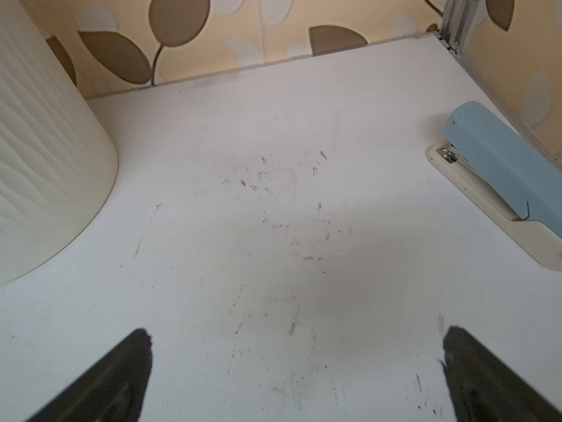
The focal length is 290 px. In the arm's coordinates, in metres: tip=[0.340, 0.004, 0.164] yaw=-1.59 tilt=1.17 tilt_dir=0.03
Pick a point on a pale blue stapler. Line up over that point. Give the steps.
Pale blue stapler: pixel (526, 183)
Going straight down, the gripper lands at: (318, 405)
Error right in the image ≈ 0.178 m
Error up in the image ≈ 0.135 m
Image right, in the arm's axes = (cos(yaw), sin(yaw)) = (cos(-1.59), sin(-1.59)) = (-0.019, -1.000)
Image up, in the arm's axes = (-sin(yaw), cos(yaw)) = (1.000, -0.019)
Move = error right · image right + error up · image up = 0.178 · (-0.019, -1.000) + 0.135 · (1.000, -0.019) = (0.132, -0.181) m
Target = tip + move = (0.340, 0.004) + (0.132, -0.181) = (0.472, -0.177) m
Length of the move = √(0.132² + (-0.181)²) = 0.224 m
Already lined up (within 0.02 m)? 0.224 ≥ 0.02, so no
